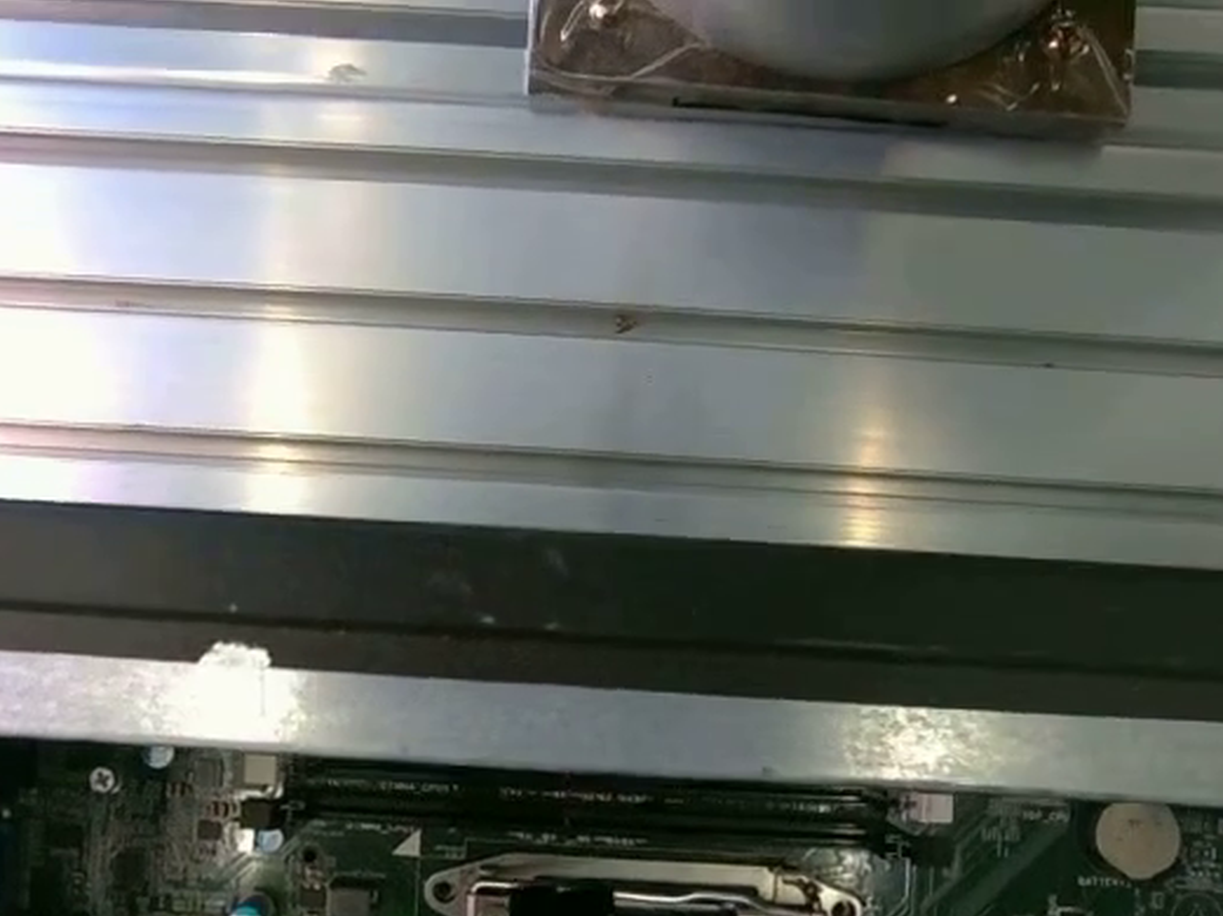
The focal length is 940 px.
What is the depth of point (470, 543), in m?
0.072
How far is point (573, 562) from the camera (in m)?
0.072
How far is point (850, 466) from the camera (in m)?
0.249
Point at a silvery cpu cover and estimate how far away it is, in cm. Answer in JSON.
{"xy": [1008, 64], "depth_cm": 24.2}
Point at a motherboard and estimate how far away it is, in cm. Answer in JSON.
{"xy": [142, 905], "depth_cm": 21.9}
